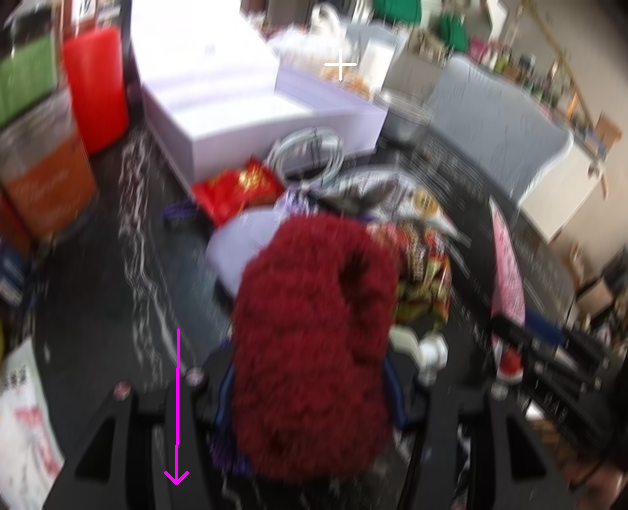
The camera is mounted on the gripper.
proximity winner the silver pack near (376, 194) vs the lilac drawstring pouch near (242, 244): The lilac drawstring pouch.
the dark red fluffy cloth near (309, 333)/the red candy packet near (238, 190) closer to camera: The dark red fluffy cloth.
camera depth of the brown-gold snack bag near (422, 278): 0.129 m.
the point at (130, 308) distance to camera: 0.124 m.
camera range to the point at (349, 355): 0.077 m.
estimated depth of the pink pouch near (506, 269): 0.165 m.
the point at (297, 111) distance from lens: 0.323 m.
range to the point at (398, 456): 0.103 m.
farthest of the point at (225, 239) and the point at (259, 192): The point at (259, 192).
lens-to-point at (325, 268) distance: 0.090 m.
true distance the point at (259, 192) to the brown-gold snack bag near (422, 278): 0.111 m.
